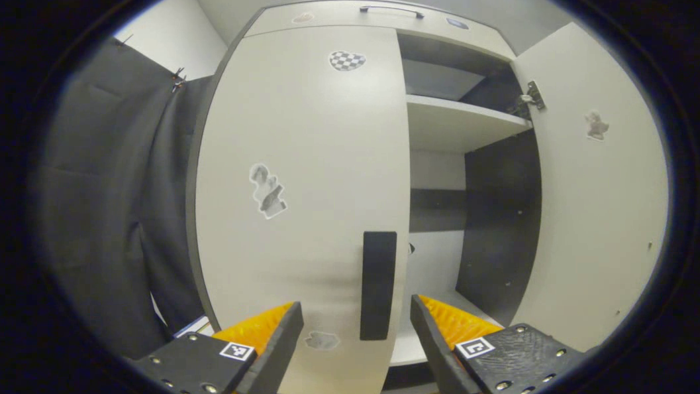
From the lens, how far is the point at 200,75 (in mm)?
703

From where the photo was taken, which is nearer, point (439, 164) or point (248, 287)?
point (248, 287)

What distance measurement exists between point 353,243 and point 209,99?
292 mm

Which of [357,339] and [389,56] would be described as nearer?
[357,339]

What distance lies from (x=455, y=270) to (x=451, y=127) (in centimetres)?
45.9

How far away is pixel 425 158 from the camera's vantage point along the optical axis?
0.530 m

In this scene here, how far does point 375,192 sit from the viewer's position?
21.8 cm

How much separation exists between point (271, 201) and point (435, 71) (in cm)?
44.8

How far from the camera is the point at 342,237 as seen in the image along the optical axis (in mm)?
214

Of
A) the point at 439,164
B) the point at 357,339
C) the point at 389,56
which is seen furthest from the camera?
the point at 439,164

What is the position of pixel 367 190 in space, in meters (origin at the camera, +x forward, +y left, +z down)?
(0.218, -0.018, -0.007)

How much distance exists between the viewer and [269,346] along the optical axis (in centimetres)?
8.1

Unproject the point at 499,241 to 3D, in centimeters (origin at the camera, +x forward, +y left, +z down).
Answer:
(36.7, -32.3, 10.9)

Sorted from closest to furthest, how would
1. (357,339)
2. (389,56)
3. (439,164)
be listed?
(357,339) → (389,56) → (439,164)

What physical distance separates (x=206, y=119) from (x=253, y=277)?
0.238m

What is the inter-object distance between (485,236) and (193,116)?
3.926ft

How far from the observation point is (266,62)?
0.227 meters

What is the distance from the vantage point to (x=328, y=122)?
0.223 m

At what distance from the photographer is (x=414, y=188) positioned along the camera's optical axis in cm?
52.7

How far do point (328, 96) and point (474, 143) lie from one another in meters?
0.350

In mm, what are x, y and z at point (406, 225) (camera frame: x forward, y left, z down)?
(215, -59, 35)

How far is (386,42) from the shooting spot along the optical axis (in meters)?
0.235
